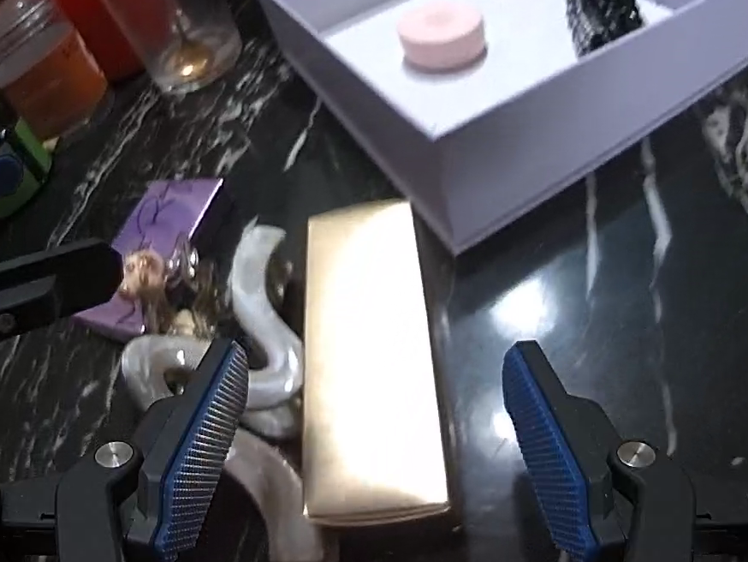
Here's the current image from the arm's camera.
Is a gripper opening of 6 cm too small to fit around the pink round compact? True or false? false
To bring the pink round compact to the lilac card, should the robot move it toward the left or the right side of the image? left
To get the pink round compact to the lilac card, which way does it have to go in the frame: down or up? down
